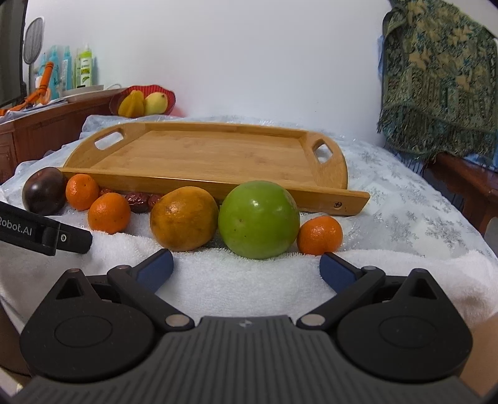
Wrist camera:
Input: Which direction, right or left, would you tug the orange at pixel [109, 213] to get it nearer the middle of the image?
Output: Right
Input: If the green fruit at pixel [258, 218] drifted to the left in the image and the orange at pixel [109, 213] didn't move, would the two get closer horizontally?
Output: Yes
